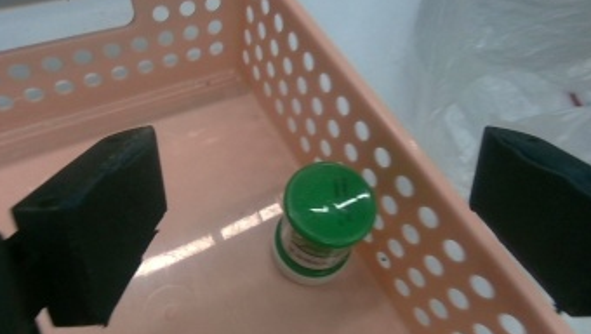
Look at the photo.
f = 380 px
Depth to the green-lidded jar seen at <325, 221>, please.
15.1 cm
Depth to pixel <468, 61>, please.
29.4 cm
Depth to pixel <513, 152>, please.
8.3 cm
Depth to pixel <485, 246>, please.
12.4 cm
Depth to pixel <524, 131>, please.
26.6 cm
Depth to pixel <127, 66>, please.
21.5 cm
